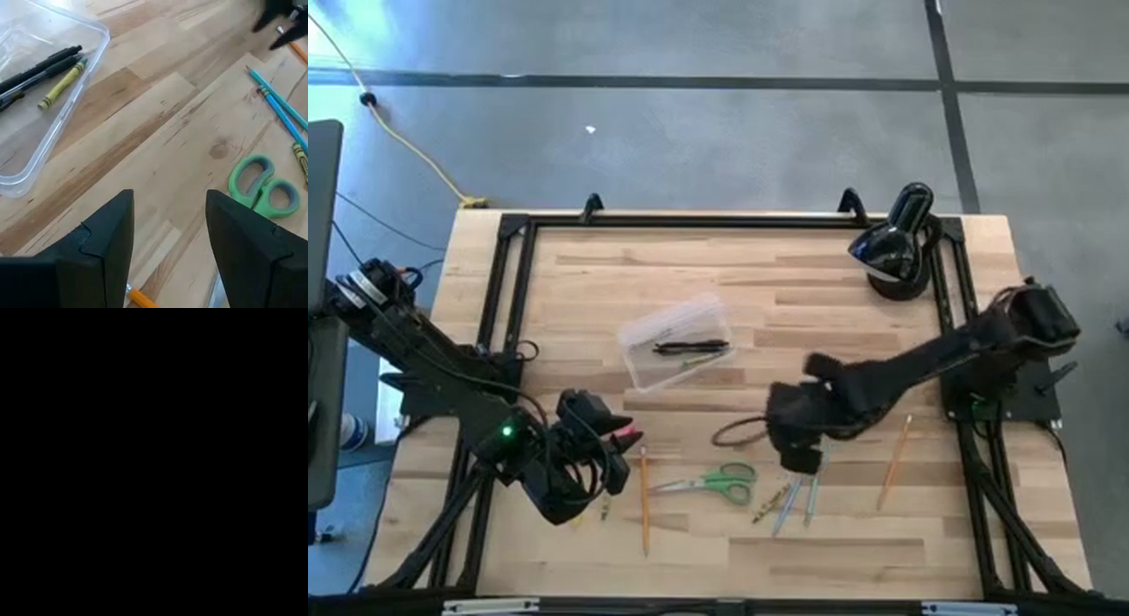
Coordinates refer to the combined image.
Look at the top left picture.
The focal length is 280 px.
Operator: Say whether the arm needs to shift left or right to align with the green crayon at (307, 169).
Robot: right
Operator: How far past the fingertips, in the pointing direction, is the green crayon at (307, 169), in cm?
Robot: approximately 20.6 cm
